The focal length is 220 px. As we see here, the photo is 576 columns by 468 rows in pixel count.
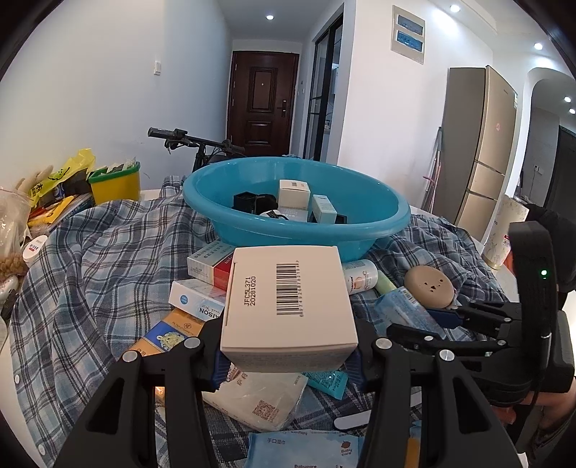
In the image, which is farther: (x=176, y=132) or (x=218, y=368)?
(x=176, y=132)

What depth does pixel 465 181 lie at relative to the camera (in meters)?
1.244

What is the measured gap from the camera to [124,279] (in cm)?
21.3

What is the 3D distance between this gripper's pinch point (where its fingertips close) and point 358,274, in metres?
0.140

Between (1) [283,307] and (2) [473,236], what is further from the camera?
(2) [473,236]

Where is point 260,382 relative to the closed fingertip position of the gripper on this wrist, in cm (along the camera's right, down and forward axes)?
(-2.0, 6.8, 0.9)

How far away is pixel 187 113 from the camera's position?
1.578 metres

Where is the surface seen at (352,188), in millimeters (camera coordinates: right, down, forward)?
(130, -111, 422)

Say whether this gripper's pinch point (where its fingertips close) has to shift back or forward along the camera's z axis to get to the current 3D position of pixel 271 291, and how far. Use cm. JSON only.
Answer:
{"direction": "back", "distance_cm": 4.4}

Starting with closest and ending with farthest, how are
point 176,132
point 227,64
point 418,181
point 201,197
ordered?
point 201,197 → point 176,132 → point 418,181 → point 227,64

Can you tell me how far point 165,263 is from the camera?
0.252 m

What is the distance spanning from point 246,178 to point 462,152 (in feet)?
5.772

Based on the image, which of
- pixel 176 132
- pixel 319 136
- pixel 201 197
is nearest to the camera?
pixel 201 197

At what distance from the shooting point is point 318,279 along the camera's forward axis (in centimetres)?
9.1

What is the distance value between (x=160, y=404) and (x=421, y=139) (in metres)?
2.082

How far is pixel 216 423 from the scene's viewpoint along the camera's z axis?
0.117m

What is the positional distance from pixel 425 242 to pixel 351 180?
19.8cm

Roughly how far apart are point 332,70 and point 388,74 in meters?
1.004

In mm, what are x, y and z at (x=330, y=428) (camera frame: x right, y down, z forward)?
(34, 146, 127)

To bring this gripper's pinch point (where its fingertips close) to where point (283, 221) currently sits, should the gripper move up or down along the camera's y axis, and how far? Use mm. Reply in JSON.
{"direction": "up", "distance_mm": 53}

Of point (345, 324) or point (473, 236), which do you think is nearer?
point (345, 324)

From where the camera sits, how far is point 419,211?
22.49 inches

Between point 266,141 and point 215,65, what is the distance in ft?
6.330

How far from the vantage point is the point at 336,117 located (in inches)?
59.67

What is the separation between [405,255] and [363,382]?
294 mm

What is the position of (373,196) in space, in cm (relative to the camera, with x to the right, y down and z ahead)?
(15.7, -8.5, 37.9)

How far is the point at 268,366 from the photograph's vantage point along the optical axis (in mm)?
83
